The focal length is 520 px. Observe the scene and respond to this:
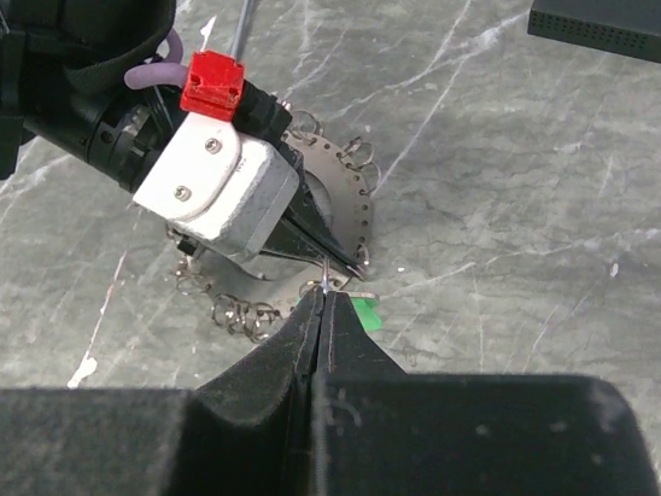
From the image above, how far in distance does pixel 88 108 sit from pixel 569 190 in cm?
28.1

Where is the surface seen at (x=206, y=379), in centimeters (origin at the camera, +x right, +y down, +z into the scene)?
(-8.4, 9.0, 36.2)

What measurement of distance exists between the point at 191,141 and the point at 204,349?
0.691ft

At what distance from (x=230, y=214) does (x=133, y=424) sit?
151 millimetres

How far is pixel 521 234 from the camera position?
0.329 metres

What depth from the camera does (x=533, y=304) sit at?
0.317 meters

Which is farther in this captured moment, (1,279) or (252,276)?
(1,279)

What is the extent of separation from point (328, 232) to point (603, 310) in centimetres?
17.0

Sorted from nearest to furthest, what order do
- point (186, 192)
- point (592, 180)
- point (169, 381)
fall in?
point (186, 192), point (592, 180), point (169, 381)

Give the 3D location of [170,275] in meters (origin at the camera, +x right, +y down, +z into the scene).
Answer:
(-0.118, 0.020, 0.391)

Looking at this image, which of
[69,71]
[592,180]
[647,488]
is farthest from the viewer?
[592,180]

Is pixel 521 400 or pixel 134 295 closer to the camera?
pixel 521 400

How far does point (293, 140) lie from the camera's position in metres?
0.392

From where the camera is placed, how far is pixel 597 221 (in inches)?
12.55

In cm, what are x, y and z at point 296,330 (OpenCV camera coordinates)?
(-0.7, 1.7, 11.1)

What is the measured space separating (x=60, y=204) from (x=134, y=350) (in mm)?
148

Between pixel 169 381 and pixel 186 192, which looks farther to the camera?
pixel 169 381

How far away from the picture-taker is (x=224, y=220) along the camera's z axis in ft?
0.593

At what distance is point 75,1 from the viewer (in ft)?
0.692

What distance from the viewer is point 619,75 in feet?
1.113

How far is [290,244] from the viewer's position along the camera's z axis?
28.7cm

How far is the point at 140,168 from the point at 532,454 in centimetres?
25.7

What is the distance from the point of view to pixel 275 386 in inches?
3.14
